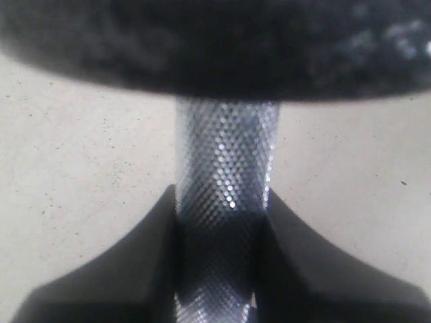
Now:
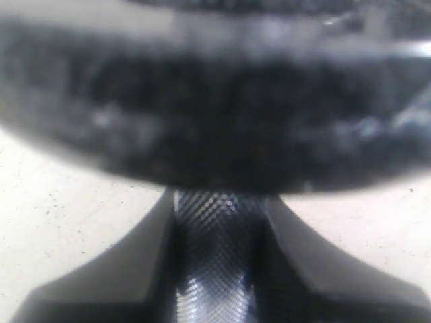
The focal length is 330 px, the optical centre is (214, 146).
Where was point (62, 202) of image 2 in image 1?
[59, 201]
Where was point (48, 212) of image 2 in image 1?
[43, 213]
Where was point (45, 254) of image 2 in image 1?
[40, 257]
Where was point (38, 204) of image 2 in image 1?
[32, 204]
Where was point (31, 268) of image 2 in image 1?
[24, 271]
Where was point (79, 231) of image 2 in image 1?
[76, 233]
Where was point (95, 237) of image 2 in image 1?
[94, 240]
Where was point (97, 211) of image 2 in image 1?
[96, 212]
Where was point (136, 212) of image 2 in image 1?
[138, 214]
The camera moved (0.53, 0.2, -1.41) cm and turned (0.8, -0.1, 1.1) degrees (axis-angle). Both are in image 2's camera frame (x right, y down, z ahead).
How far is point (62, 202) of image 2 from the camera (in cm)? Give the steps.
Same point in image 1: (59, 201)
Lens distortion: small
With the camera's turn undone = (59, 201) rotated by (-0.8, 0.1, -1.1) degrees = (60, 209)
Shift in y = 209 - 202 = 7 px, too small to triangulate
Depth by eye ≈ 20.1 cm
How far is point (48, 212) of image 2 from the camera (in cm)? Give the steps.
Same point in image 1: (43, 213)
Lens distortion: small
With the camera's turn undone = (43, 213) rotated by (-0.8, 0.1, -1.1) degrees = (45, 221)
Shift in y = 221 - 212 = 9 px, too small to triangulate
Depth by eye ≈ 19.9 cm
